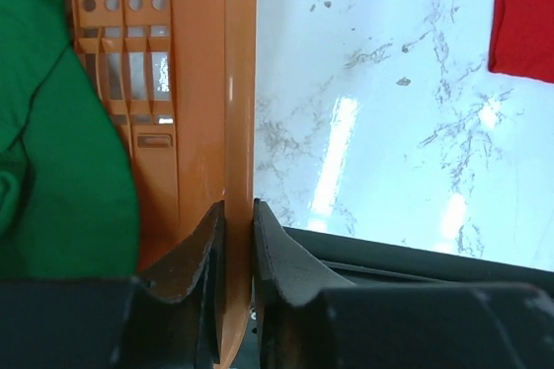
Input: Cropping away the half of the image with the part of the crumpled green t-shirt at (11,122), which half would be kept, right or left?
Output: right
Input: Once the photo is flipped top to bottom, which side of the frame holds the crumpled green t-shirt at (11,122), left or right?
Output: left
